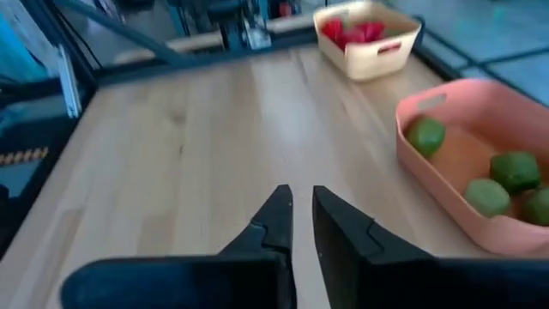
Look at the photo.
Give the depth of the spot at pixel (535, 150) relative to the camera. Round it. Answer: 32 cm
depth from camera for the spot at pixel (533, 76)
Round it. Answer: 190 cm
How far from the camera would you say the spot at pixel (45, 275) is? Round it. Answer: 34 cm
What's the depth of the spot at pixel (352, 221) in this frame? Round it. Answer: 7 cm
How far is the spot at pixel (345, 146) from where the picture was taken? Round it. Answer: 42 cm
